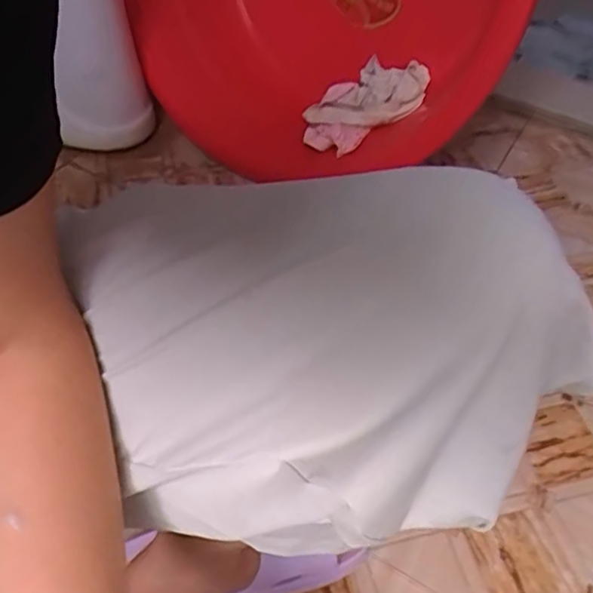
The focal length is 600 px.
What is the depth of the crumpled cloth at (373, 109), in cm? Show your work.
Endpoints: (303, 143), (424, 64)
Actual size ≈ 22.4 cm
Apparent size = sqrt((424 - 303)^2 + (143 - 64)^2) = 145 px
Depth = focal length * actual size / apparent size = 600 * 22.4 / 145 = 92.7 cm
